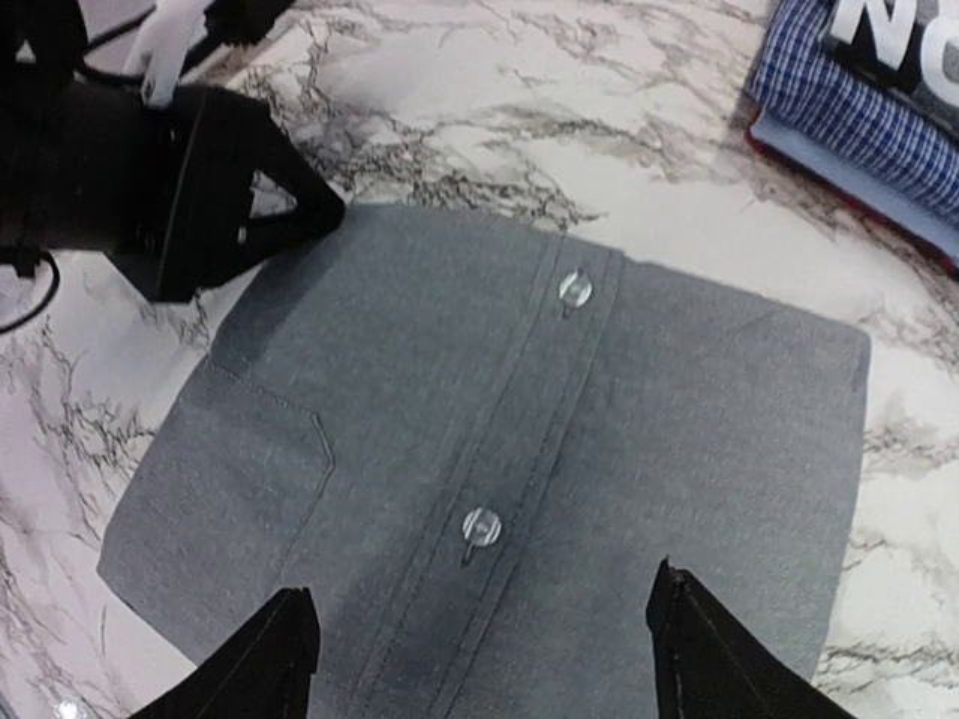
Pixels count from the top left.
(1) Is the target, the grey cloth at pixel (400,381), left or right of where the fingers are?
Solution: left
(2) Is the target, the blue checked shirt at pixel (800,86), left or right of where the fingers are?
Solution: right
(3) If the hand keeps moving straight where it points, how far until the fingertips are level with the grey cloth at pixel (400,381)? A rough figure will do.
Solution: 105 millimeters
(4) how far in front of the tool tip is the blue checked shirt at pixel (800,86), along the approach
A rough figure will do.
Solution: 126 millimeters
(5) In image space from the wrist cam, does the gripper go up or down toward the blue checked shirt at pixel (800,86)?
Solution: up
